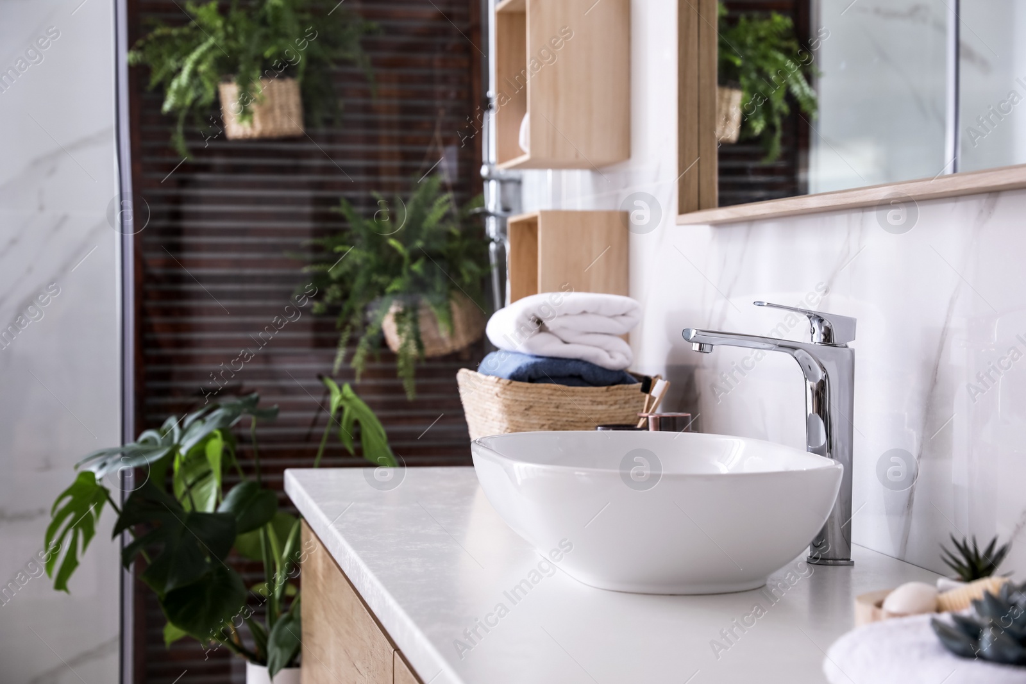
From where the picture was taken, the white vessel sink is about 1.4 meters away.
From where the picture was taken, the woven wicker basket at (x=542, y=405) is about 2.0 meters away.
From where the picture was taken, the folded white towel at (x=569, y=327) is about 2.1 meters away.
